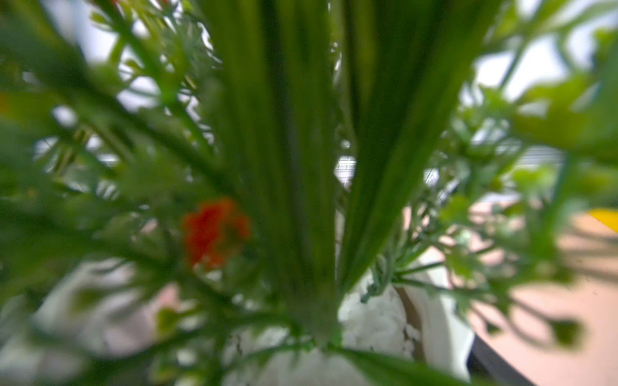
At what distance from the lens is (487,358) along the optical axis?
0.202 ft

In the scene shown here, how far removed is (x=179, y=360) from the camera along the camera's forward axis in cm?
7.2

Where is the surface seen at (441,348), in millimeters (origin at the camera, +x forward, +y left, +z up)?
(77, -46, -53)

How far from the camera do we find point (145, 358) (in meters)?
0.064

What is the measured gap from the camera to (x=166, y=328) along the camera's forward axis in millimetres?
95

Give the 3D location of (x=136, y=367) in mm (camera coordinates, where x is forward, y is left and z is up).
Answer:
(60, 48, -46)

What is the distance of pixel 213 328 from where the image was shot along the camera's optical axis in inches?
3.78

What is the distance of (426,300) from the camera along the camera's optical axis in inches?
5.77

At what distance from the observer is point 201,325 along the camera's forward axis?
86mm

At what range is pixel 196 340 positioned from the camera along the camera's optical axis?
0.082 m

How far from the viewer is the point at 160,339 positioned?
0.071 m

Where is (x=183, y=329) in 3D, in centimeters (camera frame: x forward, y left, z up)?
(7.5, 4.4, -4.5)
